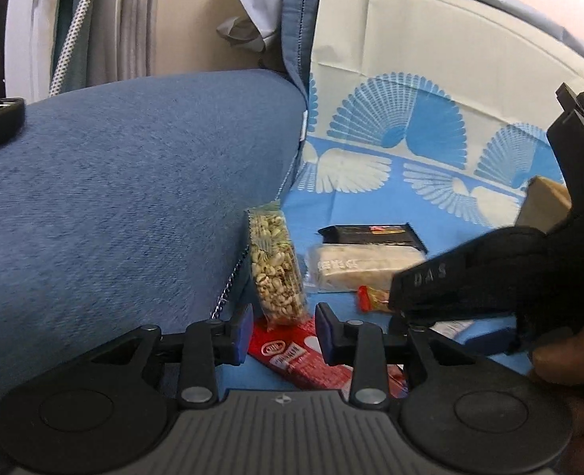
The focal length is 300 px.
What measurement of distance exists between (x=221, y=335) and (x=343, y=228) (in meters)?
0.242

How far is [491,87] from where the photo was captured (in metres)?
0.433

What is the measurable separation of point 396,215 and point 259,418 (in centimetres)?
38.3

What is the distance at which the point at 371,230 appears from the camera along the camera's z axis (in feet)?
1.060

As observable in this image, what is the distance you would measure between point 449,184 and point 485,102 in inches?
7.64

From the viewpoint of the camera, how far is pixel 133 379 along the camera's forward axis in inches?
2.35

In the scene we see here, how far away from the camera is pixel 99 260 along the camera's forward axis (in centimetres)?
8.0

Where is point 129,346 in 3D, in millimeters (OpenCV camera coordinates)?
(-51, 34, 78)

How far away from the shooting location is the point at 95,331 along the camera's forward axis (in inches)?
2.91

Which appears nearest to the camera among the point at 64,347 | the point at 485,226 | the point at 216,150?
the point at 64,347

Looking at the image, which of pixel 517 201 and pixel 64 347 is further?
pixel 517 201

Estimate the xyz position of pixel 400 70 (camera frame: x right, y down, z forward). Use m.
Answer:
(0.202, -0.307, 0.456)

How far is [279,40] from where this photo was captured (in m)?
0.488

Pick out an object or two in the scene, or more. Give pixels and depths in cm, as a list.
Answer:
- nut pack [274,268]: 18.2 cm
- blue cushion [115,203]: 9.2 cm
- red packet [297,356]: 19.1 cm

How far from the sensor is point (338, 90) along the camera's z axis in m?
0.481

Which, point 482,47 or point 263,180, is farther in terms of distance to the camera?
point 482,47

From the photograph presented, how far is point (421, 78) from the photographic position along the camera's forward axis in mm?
455

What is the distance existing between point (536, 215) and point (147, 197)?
35.2 cm
